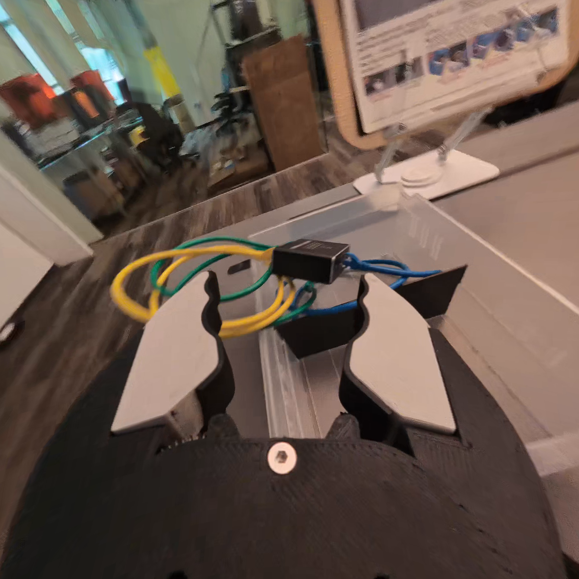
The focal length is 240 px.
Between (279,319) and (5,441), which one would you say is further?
(5,441)

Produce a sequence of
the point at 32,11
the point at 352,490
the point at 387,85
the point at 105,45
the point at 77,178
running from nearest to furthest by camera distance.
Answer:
the point at 352,490
the point at 387,85
the point at 77,178
the point at 32,11
the point at 105,45

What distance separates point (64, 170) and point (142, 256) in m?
1.771

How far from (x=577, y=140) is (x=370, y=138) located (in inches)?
16.25

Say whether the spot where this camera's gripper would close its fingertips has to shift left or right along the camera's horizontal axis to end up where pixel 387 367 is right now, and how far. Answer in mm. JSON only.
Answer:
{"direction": "right", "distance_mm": 30}

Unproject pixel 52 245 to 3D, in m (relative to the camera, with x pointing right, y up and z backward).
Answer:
(-2.450, 0.453, -2.509)

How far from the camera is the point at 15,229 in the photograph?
7.676 feet

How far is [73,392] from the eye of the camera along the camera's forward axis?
4.492 feet

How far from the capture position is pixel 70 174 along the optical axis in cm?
287.3

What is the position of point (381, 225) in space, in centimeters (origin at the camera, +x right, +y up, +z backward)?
(13.3, 9.2, -34.9)

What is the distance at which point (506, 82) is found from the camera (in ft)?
1.086

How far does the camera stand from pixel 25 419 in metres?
1.339

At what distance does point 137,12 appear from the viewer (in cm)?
454.9

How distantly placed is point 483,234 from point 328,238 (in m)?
0.226

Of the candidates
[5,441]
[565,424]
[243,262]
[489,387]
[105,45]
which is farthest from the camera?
[105,45]

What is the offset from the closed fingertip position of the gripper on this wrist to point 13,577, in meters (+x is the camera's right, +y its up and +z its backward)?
(-0.044, -0.055, 0.105)

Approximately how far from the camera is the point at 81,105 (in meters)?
3.074

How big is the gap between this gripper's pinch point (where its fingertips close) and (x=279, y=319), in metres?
0.089

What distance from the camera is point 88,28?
177.88 inches

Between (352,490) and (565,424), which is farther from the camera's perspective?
(565,424)

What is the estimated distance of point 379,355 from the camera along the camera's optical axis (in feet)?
0.253

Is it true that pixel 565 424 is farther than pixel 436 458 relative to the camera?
Yes

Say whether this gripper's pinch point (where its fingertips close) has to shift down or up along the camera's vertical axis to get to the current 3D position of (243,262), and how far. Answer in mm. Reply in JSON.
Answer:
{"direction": "up", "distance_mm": 43}

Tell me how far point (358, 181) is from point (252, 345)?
1.431 ft

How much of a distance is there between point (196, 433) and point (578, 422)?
257 millimetres

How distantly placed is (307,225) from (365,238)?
0.094 metres

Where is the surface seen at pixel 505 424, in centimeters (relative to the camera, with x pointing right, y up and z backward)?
(5.3, -3.3, -5.9)
